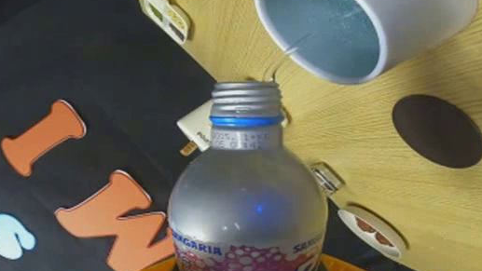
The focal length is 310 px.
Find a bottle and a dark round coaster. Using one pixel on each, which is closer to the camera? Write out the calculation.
Bottle: pixel (246, 213), depth ≈ 9.6 cm
Dark round coaster: pixel (437, 129), depth ≈ 18.6 cm
Compare the depths: 9.6 < 18.6
Closer to the camera: bottle
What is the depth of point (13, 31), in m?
0.55
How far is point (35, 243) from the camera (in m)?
0.66
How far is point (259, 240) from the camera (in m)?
0.10
